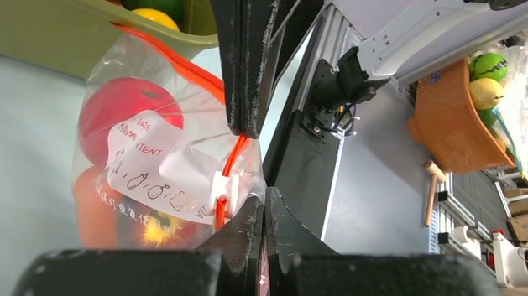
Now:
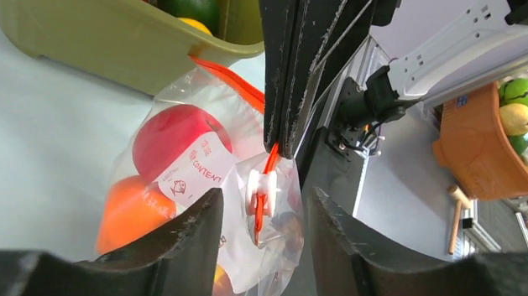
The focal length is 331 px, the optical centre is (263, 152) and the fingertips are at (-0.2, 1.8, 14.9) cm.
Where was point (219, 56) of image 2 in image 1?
[180, 49]
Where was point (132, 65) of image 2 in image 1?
[94, 60]
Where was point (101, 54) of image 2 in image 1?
[60, 50]
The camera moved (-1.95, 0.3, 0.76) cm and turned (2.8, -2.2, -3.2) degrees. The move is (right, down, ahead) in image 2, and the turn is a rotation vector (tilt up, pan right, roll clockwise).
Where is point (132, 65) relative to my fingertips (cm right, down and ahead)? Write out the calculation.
In image 1: (94, 60)
Lens distortion: small
With the camera's turn undone = (94, 60) rotated by (-2.8, 2.2, 3.2) degrees = (116, 70)
Shift in x = 116 - 132 = -16 px
Pixels from centre = 116 - 263 = -147 px
Depth = (focal length × move right - pixels from centre × move ahead) / shift = (331 × (-1.95) - (-147) × 0.76) / (-16) = (-645.45 - (-111.72)) / (-16) = -533.73 / (-16) = 33.4 cm
Right of the camera = (x - centre x) × depth / focal length = (132 - 263) × 33.4 / 331 = -13.2 cm
Down from the camera = (y - centre y) × depth / focal length = (65 - 152) × 33.4 / 331 = -8.8 cm
From the fingertips = (right, down, depth) - fingertips = (-13.2, -8.8, 33.4) - (-0.2, 1.8, 14.9) = (-13.0, -10.6, 18.5) cm
Would closing now pinch that exact spot? no
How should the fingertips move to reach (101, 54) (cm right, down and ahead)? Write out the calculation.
In image 1: (60, 50)
Lens distortion: small
With the camera's turn undone = (60, 50) rotated by (-2.8, 2.2, 3.2) degrees = (85, 59)
Shift in x = 85 - 101 = -16 px
Pixels from centre = 85 - 263 = -178 px
Depth = (focal length × move right - pixels from centre × move ahead) / shift = (331 × (-1.95) - (-178) × 0.76) / (-16) = (-645.45 - (-135.28)) / (-16) = -510.17 / (-16) = 31.9 cm
Right of the camera = (x - centre x) × depth / focal length = (101 - 263) × 31.9 / 331 = -15.6 cm
Down from the camera = (y - centre y) × depth / focal length = (54 - 152) × 31.9 / 331 = -9.4 cm
From the fingertips = (right, down, depth) - fingertips = (-15.6, -9.4, 31.9) - (-0.2, 1.8, 14.9) = (-15.4, -11.2, 17.0) cm
Would closing now pinch that exact spot? no
